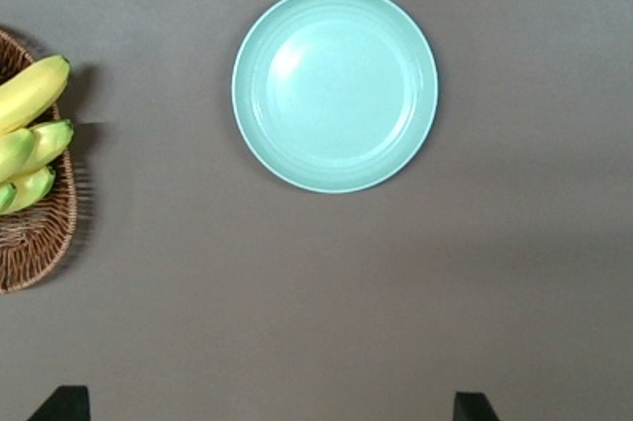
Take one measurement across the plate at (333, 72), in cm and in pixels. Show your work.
True size ≈ 19.7 cm
Opposite edges: (233, 89), (436, 89)
Apparent size = 436 - 233 = 203 px
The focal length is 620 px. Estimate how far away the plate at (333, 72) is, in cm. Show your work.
Distance from the camera = focal length · true size / apparent size = 620 · 19.7 / 203 = 60.2 cm
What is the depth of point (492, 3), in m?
0.602
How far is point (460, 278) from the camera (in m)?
0.654
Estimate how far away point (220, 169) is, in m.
0.638
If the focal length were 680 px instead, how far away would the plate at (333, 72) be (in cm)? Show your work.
Distance from the camera = focal length · true size / apparent size = 680 · 19.7 / 203 = 66.0 cm
